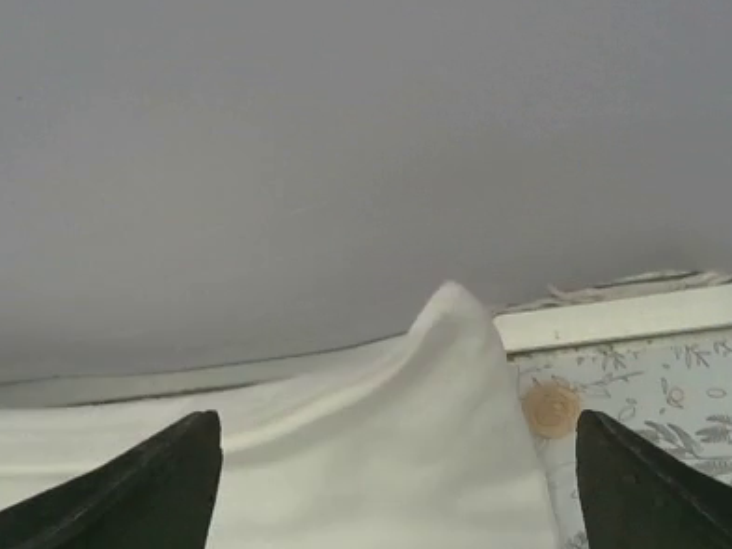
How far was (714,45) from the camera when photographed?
216 millimetres

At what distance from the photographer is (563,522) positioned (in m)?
0.314

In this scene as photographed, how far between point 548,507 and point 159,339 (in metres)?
0.226

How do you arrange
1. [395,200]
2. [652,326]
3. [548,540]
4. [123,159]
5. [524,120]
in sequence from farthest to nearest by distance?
[652,326] > [548,540] > [395,200] > [123,159] > [524,120]

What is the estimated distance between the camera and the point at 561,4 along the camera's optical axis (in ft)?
0.669

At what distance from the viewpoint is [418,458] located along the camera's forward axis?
0.348 metres

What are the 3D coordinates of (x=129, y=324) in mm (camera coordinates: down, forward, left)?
(27, 392, 125)

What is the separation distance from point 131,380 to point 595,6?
336mm

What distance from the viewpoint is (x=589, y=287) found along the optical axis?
14.14 inches

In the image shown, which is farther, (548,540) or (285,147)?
(548,540)

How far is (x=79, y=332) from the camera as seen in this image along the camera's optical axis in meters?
0.402

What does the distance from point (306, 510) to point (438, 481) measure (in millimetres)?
69

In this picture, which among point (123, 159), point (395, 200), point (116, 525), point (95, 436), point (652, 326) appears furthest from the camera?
point (95, 436)

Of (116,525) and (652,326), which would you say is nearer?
(116,525)

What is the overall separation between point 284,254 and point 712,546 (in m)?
0.264

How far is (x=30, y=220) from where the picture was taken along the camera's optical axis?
304 millimetres

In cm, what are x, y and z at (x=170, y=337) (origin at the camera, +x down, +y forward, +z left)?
(3.5, 40.6, 10.7)

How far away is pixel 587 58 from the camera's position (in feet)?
0.727

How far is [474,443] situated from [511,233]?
103 mm

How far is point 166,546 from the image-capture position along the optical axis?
0.371ft

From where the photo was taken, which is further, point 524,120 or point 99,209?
point 99,209

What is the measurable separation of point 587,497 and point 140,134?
191 millimetres

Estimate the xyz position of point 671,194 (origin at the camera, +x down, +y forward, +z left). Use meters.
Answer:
(-0.032, 0.287, -0.121)
